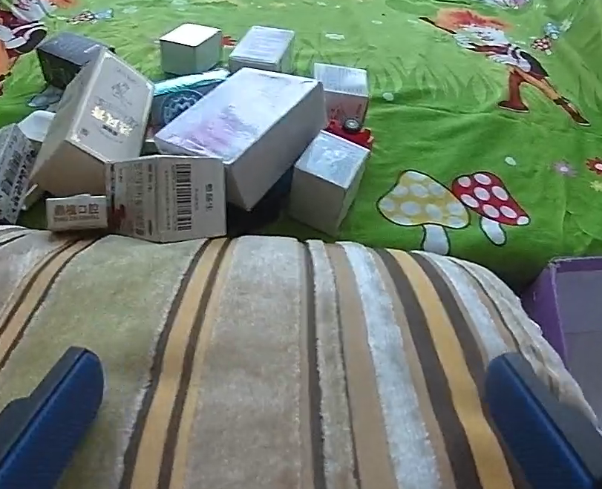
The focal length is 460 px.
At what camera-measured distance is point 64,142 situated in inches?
9.09

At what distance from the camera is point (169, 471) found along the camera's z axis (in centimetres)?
9.8

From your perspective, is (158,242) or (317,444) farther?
(158,242)

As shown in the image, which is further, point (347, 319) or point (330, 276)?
point (330, 276)

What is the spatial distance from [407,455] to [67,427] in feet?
0.27

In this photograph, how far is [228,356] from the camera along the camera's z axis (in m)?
0.13

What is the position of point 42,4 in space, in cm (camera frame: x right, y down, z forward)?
(-33.9, -30.8, 46.6)

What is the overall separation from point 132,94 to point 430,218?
0.726 ft

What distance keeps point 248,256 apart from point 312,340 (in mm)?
55

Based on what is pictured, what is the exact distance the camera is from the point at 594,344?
327 millimetres

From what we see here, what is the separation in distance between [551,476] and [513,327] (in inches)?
3.63

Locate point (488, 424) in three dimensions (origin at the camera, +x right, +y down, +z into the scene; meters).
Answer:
(0.052, 0.051, 0.113)

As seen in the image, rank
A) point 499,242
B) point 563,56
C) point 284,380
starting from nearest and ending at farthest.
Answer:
point 284,380 < point 499,242 < point 563,56

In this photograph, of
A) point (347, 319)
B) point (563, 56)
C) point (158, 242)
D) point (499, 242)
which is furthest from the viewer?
point (563, 56)

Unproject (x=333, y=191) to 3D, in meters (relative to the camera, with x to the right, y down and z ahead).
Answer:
(0.018, -0.029, 0.254)

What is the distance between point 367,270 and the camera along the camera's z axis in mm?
181

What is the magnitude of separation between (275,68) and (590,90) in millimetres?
367

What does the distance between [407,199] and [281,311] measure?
187 mm

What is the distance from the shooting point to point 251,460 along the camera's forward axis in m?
0.10

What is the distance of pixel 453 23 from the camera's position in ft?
1.71

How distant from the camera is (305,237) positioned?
0.28 meters

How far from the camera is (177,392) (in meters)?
0.12
